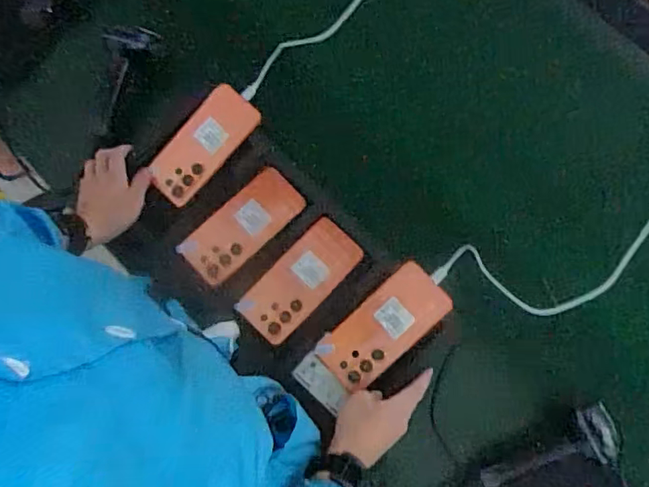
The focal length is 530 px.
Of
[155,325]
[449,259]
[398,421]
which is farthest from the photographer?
[449,259]

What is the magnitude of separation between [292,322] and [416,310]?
15.7 centimetres

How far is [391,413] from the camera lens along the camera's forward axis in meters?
0.598

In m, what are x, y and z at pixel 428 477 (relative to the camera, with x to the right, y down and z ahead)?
(0.126, 0.284, 0.650)

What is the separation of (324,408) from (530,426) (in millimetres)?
249

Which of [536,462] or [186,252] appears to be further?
[186,252]

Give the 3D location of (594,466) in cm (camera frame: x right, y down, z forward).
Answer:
(30.4, 25.1, 60.7)

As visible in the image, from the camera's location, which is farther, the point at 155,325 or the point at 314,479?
the point at 314,479

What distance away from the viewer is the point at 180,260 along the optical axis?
0.699m

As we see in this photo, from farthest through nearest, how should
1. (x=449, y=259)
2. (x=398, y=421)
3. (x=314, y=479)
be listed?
(x=449, y=259), (x=398, y=421), (x=314, y=479)

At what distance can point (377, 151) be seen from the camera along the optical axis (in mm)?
692

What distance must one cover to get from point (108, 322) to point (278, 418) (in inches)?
8.39

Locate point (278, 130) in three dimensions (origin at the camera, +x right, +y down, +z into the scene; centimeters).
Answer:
(-6.2, -15.1, 71.4)

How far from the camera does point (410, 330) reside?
661mm

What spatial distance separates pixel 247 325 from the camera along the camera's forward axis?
26.95 inches

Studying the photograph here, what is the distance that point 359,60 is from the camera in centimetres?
66.3

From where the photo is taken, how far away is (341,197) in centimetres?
70.5

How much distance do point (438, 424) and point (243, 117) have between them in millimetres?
473

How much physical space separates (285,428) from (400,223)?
30.1 centimetres

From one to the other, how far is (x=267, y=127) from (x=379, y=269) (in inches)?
9.51

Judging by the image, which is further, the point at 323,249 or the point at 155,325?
the point at 323,249

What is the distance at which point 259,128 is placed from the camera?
0.716 metres

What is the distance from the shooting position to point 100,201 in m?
0.669
